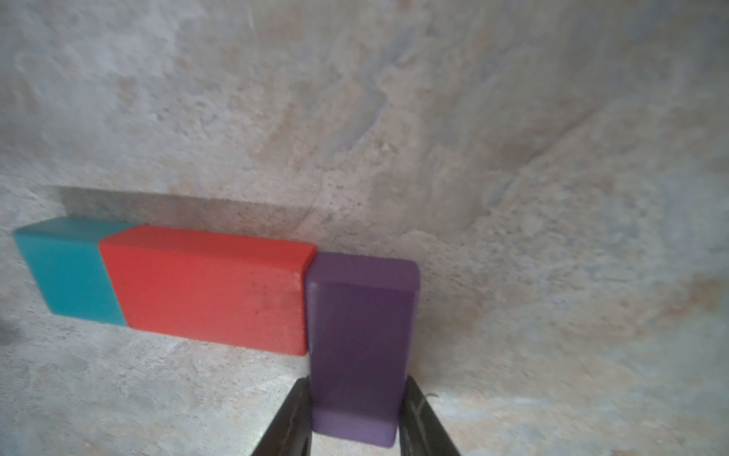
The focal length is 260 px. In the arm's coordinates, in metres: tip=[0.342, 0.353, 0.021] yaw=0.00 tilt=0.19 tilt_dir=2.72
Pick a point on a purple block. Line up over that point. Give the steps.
Purple block: pixel (355, 372)
Going straight down, the gripper lands at: (356, 385)
Error right in the image ≈ 0.002 m
Error up in the image ≈ 0.020 m
Image right, in the arm's axes = (cos(yaw), sin(yaw)) = (cos(0.00), sin(0.00)) = (1.000, 0.000)
Image up, in the arm's axes = (-sin(yaw), cos(yaw)) = (0.000, 1.000)
Move = error right · image right + error up · image up = 0.002 · (1.000, 0.000) + 0.020 · (0.000, 1.000) = (0.002, 0.020) m
Goal = tip + move = (0.342, 0.353) + (0.002, 0.020) = (0.344, 0.373) m
Distance to move = √(0.002² + 0.020²) = 0.02010 m
Lined up before the move (within 0.02 m)? 0.02010 ≥ 0.02, so no
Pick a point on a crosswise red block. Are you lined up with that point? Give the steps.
Crosswise red block: pixel (201, 285)
Going straight down, the gripper lands at: (356, 385)
Error right in the image ≈ -0.042 m
Error up in the image ≈ 0.044 m
Image right, in the arm's axes = (cos(yaw), sin(yaw)) = (cos(0.00), sin(0.00)) = (1.000, 0.000)
Image up, in the arm's axes = (-sin(yaw), cos(yaw)) = (0.000, 1.000)
Move = error right · image right + error up · image up = -0.042 · (1.000, 0.000) + 0.044 · (0.000, 1.000) = (-0.042, 0.044) m
Goal = tip + move = (0.342, 0.353) + (-0.042, 0.044) = (0.300, 0.397) m
Distance to move = √((-0.042)² + 0.044²) = 0.061 m
Lined up (within 0.02 m)? 0.061 ≥ 0.02, so no
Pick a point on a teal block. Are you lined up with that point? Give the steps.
Teal block: pixel (59, 243)
Going straight down, the gripper lands at: (356, 385)
Error right in the image ≈ -0.086 m
Error up in the image ≈ 0.053 m
Image right, in the arm's axes = (cos(yaw), sin(yaw)) = (cos(0.00), sin(0.00)) = (1.000, 0.000)
Image up, in the arm's axes = (-sin(yaw), cos(yaw)) = (0.000, 1.000)
Move = error right · image right + error up · image up = -0.086 · (1.000, 0.000) + 0.053 · (0.000, 1.000) = (-0.086, 0.053) m
Goal = tip + move = (0.342, 0.353) + (-0.086, 0.053) = (0.256, 0.406) m
Distance to move = √((-0.086)² + 0.053²) = 0.101 m
Lined up (within 0.02 m)? 0.101 ≥ 0.02, so no
